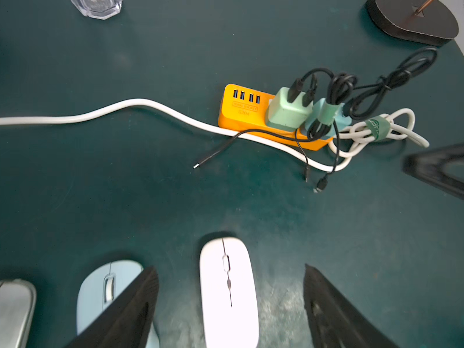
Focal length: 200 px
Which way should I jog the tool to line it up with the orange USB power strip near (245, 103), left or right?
right
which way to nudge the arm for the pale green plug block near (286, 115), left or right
right
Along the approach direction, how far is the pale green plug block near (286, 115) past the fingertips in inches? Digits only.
6
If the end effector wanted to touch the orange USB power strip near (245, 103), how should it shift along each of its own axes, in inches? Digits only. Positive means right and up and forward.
1, 2, 8
